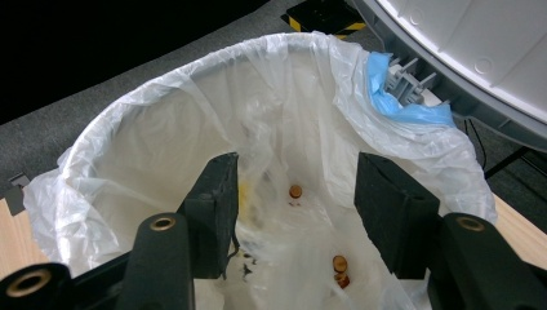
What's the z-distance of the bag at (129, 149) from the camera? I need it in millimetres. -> 186 millimeters
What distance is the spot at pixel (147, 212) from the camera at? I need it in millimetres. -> 212 millimeters
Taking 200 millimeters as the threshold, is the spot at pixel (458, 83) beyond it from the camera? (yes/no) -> no
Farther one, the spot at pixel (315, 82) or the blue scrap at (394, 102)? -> the spot at pixel (315, 82)
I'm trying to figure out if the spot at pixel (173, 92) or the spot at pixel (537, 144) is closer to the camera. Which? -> the spot at pixel (537, 144)
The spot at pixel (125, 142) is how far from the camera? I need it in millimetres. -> 179 millimeters
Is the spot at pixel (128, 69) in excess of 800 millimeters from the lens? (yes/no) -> yes
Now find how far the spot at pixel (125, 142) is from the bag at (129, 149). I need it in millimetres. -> 8 millimeters
